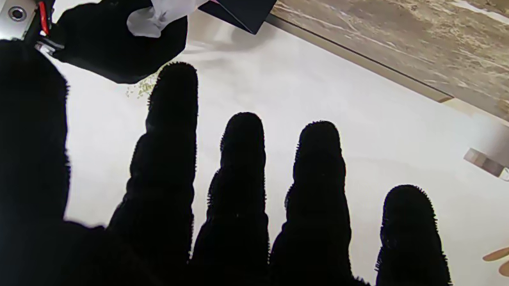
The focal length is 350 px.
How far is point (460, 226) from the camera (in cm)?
48.2
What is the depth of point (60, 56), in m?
0.346
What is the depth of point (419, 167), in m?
0.521
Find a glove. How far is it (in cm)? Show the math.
Position in the image: (123, 55)
Edges: (67, 10), (179, 53)
Apparent span = √((179 − 67)² + (53 − 10)²) = 120 px
Actual span ≈ 12.1 cm
Depth = focal length × actual span ÷ apparent span = 350 × 12.1 ÷ 120 = 35.3 cm
